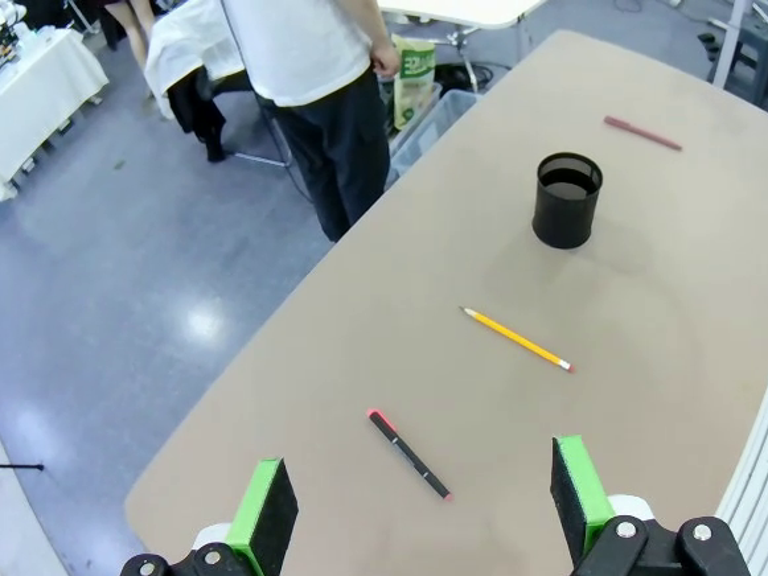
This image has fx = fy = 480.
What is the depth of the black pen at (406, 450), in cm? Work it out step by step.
Real size ≈ 13.2 cm
Edge pixels: (370, 410), (448, 496)
Size in pixels = sqrt((448 - 370)^2 + (496 - 410)^2) = 116 px
Depth = focal length * real size / size in pixels = 480 * 13.2 / 116 = 54.6 cm
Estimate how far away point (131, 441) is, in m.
1.624
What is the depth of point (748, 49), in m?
1.943
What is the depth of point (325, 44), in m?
0.908
